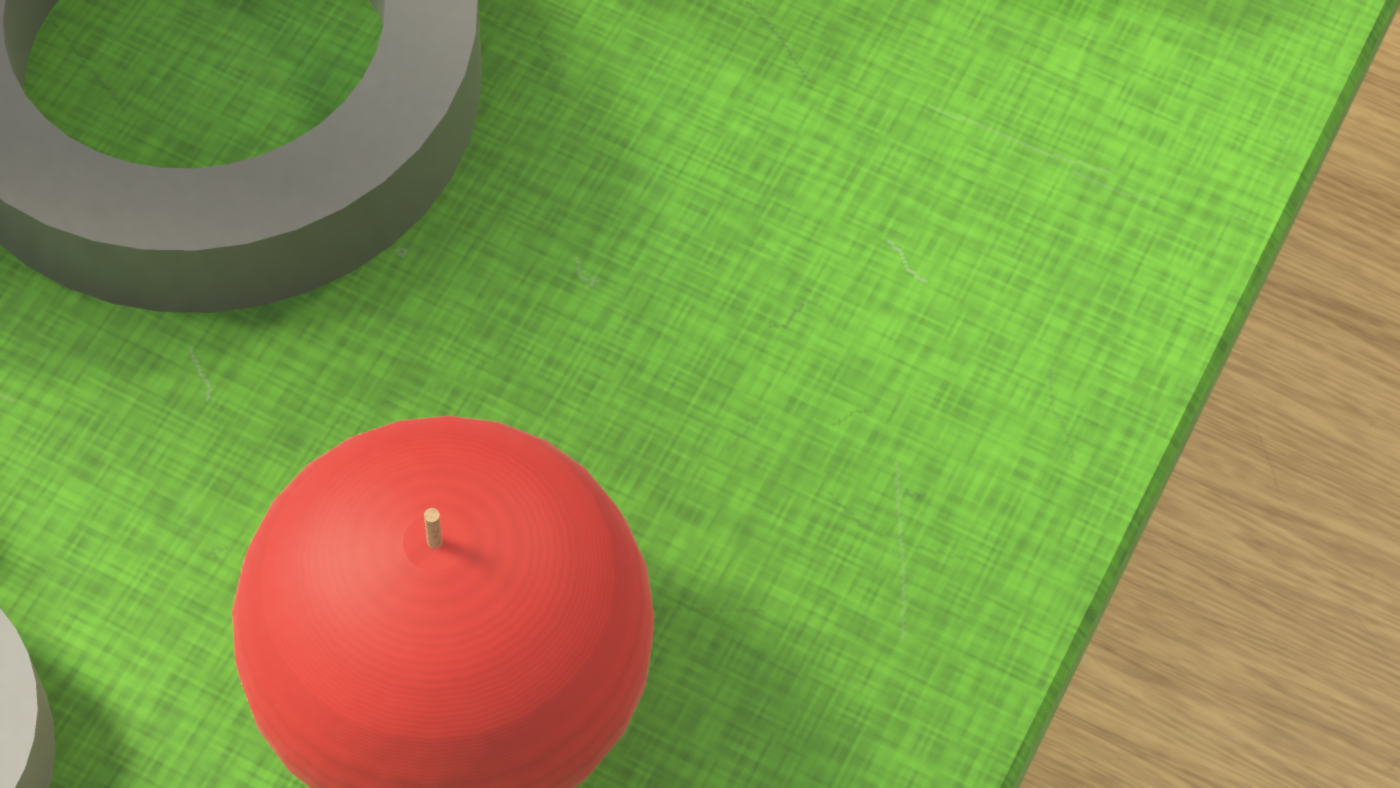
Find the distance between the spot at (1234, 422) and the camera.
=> That's 138.0 cm.
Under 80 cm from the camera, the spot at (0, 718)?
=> Yes
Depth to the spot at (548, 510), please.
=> I'd say 48.8 cm.
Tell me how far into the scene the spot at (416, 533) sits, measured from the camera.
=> It's about 48.0 cm away.
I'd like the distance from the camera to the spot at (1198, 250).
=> Its depth is about 59.0 cm.
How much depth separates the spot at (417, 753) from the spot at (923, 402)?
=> That's about 9.3 cm.
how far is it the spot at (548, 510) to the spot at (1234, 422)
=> Best guess: 93.5 cm.
